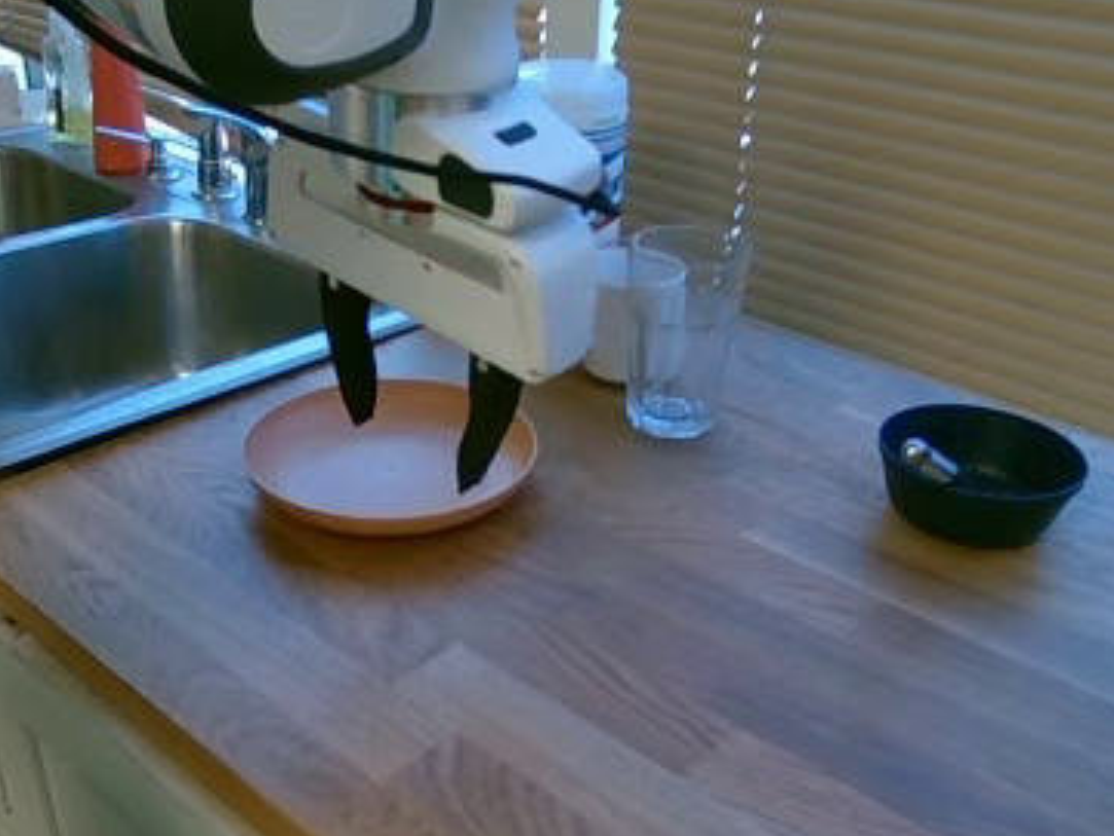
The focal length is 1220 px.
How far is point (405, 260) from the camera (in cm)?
58.7
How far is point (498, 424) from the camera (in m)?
0.630
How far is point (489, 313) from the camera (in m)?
0.562
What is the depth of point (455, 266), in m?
0.565
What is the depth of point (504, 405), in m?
0.622
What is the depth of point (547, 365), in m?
0.553
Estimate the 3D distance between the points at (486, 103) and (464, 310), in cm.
9.5
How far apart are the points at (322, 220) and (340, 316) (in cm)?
5.7
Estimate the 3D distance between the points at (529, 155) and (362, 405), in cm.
21.5
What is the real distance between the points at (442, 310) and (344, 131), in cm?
9.5
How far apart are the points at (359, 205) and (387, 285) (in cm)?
4.1
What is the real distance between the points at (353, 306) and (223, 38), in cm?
22.6
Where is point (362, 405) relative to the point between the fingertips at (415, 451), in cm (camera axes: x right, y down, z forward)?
-3.0, -2.7, 1.0
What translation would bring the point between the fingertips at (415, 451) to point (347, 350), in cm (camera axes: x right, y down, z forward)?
-3.7, -5.5, -1.7
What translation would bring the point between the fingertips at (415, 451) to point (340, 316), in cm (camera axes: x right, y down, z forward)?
-3.9, -7.2, -2.7
